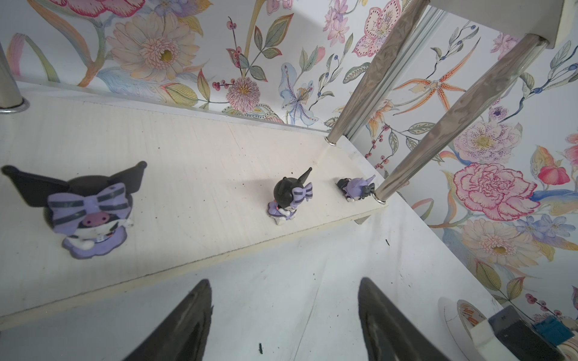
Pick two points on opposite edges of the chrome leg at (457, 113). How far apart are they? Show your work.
Actual size ≈ 3.4 cm
Edges: (451, 107), (468, 125)
Apparent size = √((468 − 451)² + (125 − 107)²) = 25 px
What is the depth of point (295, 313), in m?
0.236
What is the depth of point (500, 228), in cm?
51.2
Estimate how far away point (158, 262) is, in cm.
15.0
